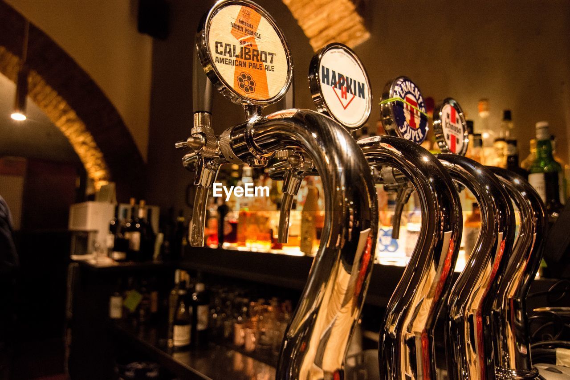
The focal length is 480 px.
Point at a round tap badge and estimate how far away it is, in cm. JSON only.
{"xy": [341, 85], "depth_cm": 54.5}
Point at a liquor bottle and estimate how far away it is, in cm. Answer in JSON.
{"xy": [547, 173], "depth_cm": 95.3}
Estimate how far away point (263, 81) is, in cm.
45.0
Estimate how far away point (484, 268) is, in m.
0.419
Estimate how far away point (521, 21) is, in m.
1.223
